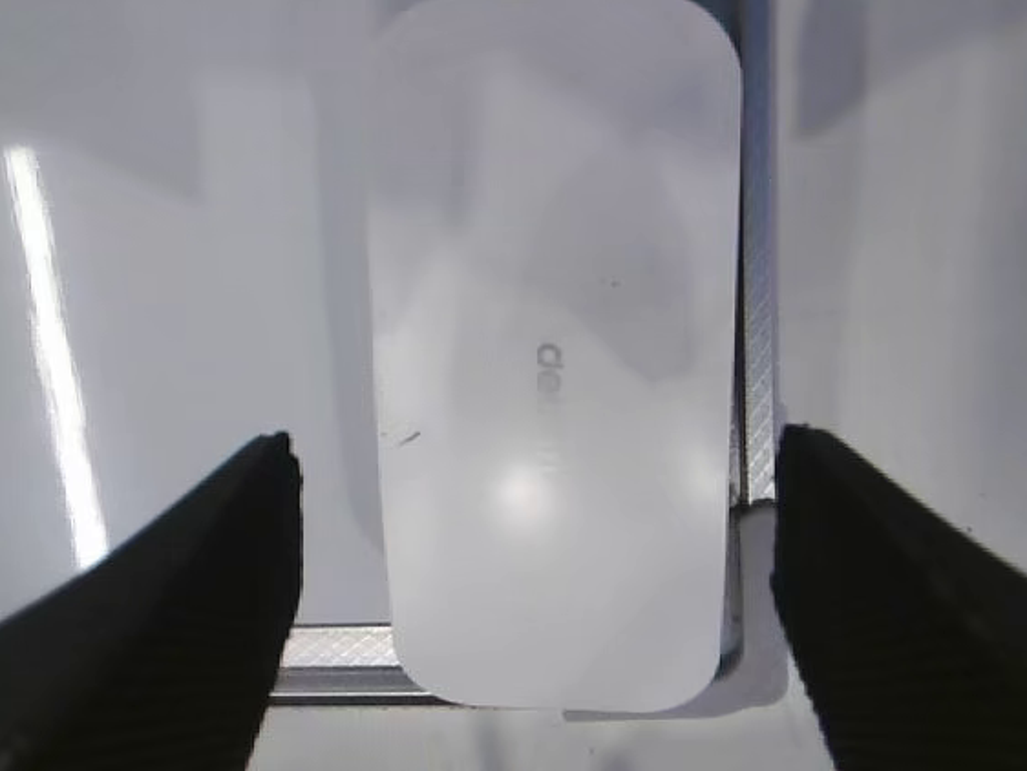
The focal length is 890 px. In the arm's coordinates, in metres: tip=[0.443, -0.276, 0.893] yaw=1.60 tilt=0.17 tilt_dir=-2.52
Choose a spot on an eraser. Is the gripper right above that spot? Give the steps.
Eraser: at (550, 353)
Where the gripper would land: (551, 370)
Offset right in the image ≈ 0.000 m
Offset up in the image ≈ 0.003 m
Image right, in the arm's axes = (cos(yaw), sin(yaw)) = (cos(1.60), sin(1.60)) = (-0.029, 1.000)
Image up, in the arm's axes = (-sin(yaw), cos(yaw)) = (-1.000, -0.029)
Move = offset right · image right + offset up · image up = 0.000 · (-0.029, 1.000) + 0.003 · (-1.000, -0.029) = (-0.003, 0.000) m
New position = tip + move = (0.443, -0.276) + (-0.003, 0.000) = (0.440, -0.276) m
Length of the move = √((-0.003)² + 0.000²) = 0.003 m
Lined up (within 0.02 m)? 0.003 < 0.02, so yes
